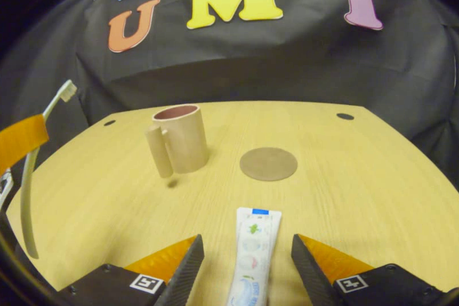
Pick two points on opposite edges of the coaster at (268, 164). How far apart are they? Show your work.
Physical size: about 9.0 cm
Edge pixels: (240, 164), (297, 164)
Size in the image = 297 - 240 = 57 px
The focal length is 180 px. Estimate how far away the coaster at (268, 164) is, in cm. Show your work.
Depth = focal length * physical size / size in the image = 180 * 9.0 / 57 = 28.4 cm
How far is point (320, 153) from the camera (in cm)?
30.0
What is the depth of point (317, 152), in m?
0.302
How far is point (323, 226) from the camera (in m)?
0.179
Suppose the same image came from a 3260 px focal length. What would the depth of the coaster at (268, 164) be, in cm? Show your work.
Depth = focal length * physical size / size in the image = 3260 * 9.0 / 57 = 514.7 cm
